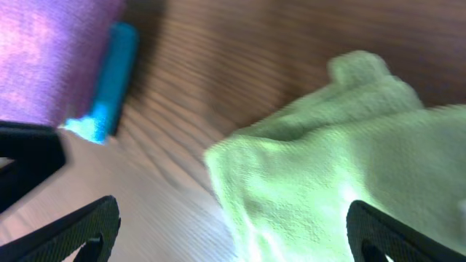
Query: Please estimate how far the cloth at <353, 145> lies ahead of the gripper tips along its pointing axis. [m]
Result: 0.038 meters
Query: Figure out whether the cloth at <353, 145> lies left or right of the hand.
Result: right
Query: For the gripper to line up with the cloth at <353, 145>, what vertical move in the gripper's frame is needed? [m]
Result: up by 0.012 meters
